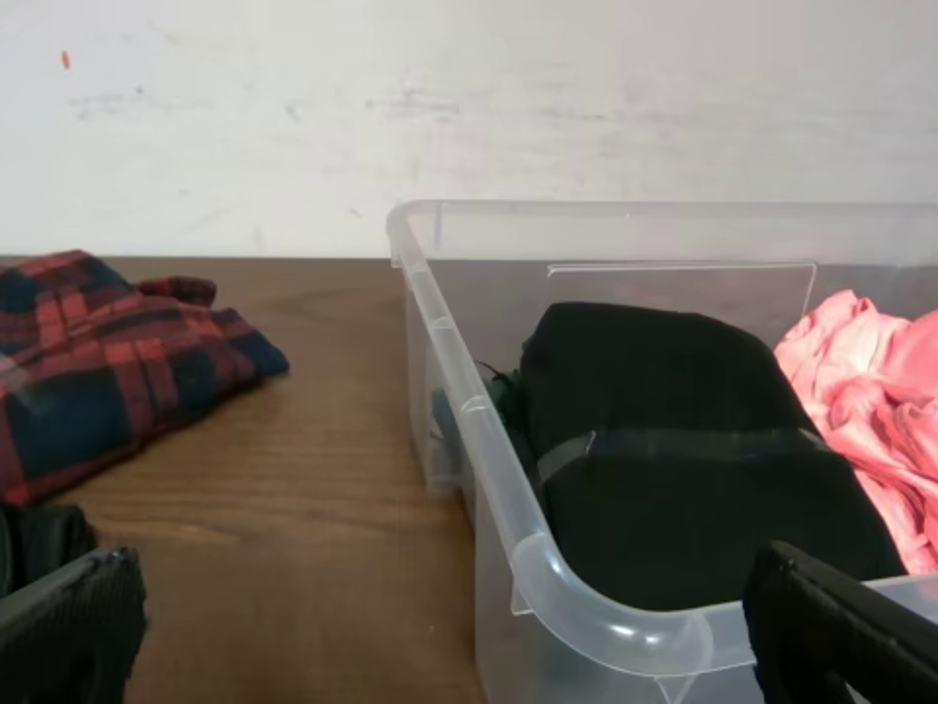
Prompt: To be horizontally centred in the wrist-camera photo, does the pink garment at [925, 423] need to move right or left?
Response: left

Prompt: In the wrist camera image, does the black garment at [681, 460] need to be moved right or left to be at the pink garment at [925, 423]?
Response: right

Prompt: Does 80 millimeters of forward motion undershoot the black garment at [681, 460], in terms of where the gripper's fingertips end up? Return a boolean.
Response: true

